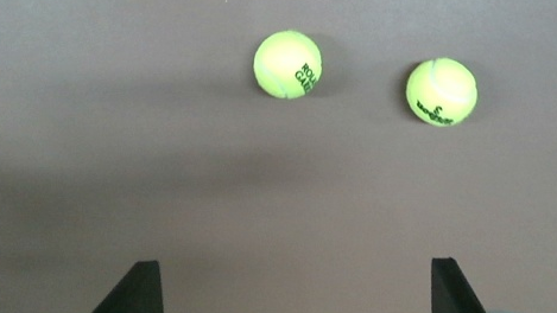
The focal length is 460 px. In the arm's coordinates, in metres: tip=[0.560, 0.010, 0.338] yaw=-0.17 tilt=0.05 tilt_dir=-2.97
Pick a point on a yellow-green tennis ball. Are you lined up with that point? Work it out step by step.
Yellow-green tennis ball: pixel (289, 59)
Spot straight below the gripper: (328, 113)
Offset right in the picture: about -0.035 m
Offset up in the picture: about 0.061 m
Picture right, in the arm's axes = (cos(yaw), sin(yaw)) = (cos(-0.17), sin(-0.17)) = (0.986, -0.169)
Picture up, in the arm's axes = (-sin(yaw), cos(yaw)) = (0.169, 0.986)
Move = offset right * picture right + offset up * picture up = -0.035 * (0.986, -0.169) + 0.061 * (0.169, 0.986) = (-0.024, 0.066) m
Target = tip + move = (0.560, 0.010) + (-0.024, 0.066) = (0.536, 0.076) m
Length of the move = sqrt((-0.024)^2 + 0.066^2) = 0.070 m
Lined up (within 0.02 m)? 0.070 >= 0.02, so no
